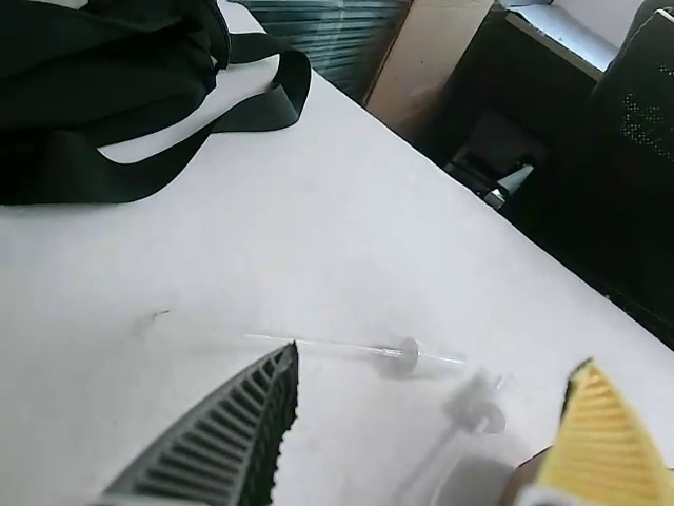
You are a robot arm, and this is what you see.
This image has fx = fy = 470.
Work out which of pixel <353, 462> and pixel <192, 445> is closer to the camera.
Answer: Looks like pixel <192, 445>.
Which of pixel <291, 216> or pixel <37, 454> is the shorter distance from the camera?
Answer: Pixel <37, 454> is closest.
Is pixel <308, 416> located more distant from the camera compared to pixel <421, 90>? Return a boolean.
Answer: False
